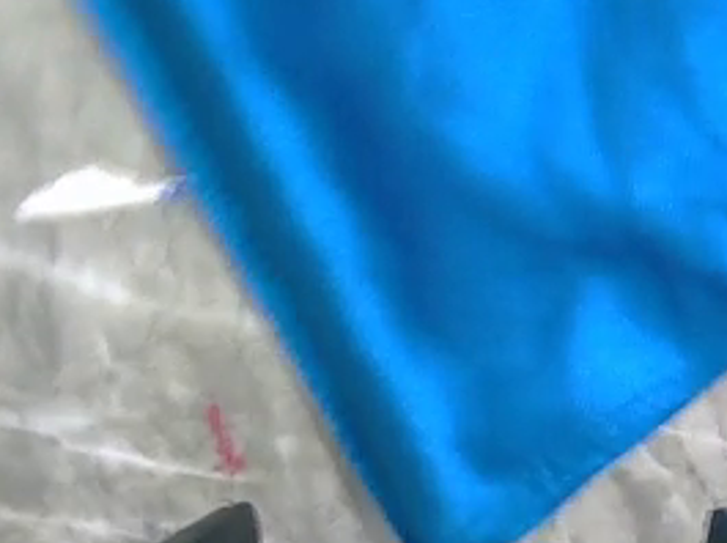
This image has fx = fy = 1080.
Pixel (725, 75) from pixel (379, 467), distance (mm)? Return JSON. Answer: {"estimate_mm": 105}
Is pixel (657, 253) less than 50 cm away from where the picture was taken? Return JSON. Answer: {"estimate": true}
